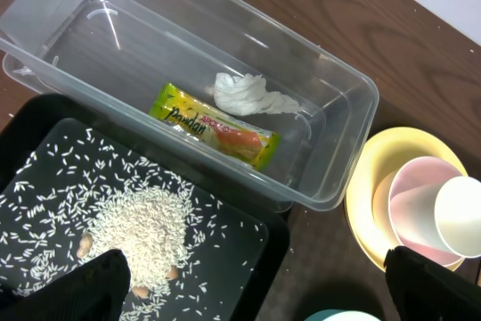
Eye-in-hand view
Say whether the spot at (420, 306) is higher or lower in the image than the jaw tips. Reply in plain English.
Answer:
In the image, the spot at (420, 306) appears lower than the jaw tips.
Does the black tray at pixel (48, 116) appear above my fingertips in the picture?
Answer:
Yes.
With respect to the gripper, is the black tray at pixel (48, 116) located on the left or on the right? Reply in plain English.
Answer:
Left for the black tray at pixel (48, 116).
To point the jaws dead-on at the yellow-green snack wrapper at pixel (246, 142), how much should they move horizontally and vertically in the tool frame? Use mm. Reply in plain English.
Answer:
It's 10 mm to the left and 46 mm down in the gripper's frame.
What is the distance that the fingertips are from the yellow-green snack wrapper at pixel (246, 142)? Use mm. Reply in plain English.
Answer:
It's 222 mm.
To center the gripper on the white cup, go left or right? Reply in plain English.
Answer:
Going by the photo, right.
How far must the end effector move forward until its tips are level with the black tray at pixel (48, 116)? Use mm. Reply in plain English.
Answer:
Still 198 mm.
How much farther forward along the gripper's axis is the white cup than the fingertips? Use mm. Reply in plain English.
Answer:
Roughly 154 mm.
